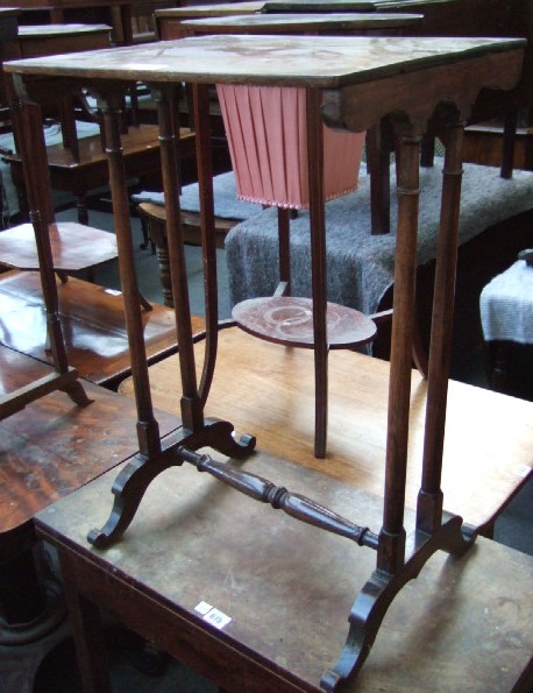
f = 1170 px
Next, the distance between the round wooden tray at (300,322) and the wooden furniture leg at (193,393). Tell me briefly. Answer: Close to 0.34 m.
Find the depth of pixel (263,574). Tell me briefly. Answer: Around 1.55 m.
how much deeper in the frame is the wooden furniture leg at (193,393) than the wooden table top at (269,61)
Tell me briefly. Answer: Roughly 0.42 m farther from the camera.
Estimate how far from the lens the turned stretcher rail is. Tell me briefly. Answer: 1.56 m from the camera.
